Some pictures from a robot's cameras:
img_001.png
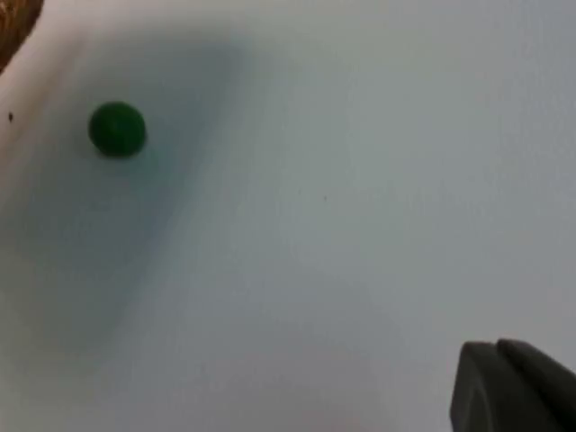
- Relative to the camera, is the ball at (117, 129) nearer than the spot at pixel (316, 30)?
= Yes.
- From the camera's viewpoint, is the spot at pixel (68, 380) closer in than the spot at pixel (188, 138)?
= Yes.
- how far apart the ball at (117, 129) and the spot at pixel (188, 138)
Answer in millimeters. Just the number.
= 61
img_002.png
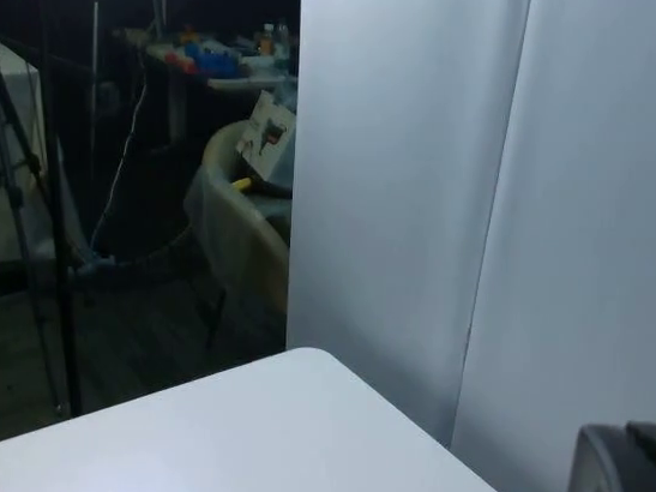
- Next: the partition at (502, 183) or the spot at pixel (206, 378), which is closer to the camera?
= partition at (502, 183)
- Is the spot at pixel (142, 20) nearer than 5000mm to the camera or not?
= Yes.
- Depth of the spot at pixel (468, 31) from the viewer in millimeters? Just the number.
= 808
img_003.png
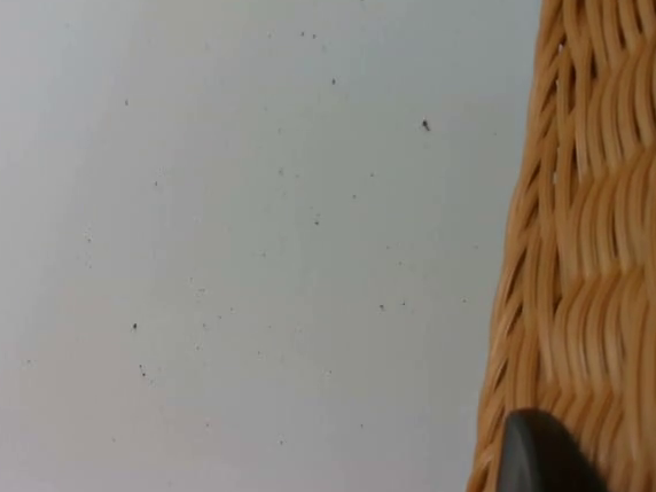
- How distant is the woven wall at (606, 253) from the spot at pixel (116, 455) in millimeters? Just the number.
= 155
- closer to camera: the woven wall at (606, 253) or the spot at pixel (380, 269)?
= woven wall at (606, 253)
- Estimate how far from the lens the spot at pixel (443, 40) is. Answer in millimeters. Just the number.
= 296
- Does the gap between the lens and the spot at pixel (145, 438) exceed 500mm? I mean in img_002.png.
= Yes.
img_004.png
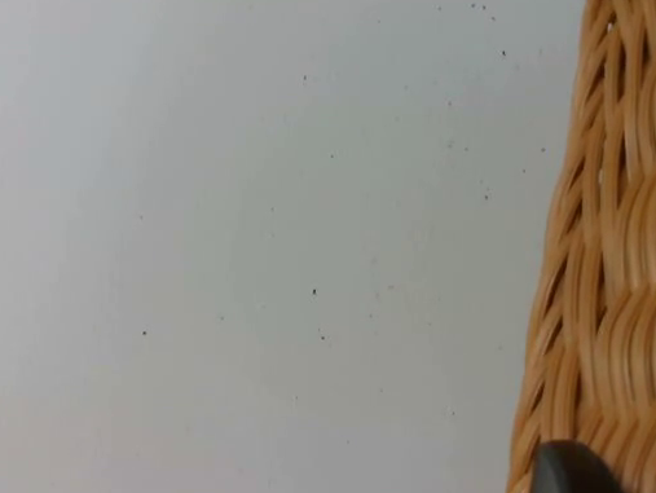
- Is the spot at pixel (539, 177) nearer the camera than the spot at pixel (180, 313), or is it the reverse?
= spot at pixel (180, 313)
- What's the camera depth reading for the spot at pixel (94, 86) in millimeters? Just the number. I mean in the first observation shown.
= 502
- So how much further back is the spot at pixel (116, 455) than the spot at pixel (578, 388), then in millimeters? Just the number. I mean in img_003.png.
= 94
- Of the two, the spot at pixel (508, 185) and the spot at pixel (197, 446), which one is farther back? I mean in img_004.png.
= spot at pixel (508, 185)
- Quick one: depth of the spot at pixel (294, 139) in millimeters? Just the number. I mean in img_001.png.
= 453
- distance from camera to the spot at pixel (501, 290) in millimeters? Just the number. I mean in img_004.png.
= 274
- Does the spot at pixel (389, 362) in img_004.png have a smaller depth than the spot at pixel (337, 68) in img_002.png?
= Yes.
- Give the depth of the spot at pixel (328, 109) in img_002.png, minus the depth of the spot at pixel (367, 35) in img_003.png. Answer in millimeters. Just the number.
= 799
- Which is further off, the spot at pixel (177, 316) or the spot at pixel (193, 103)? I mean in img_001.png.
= spot at pixel (193, 103)
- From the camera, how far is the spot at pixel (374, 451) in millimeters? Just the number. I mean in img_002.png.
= 832
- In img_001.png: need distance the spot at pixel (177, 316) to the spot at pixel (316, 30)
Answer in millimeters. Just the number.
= 297
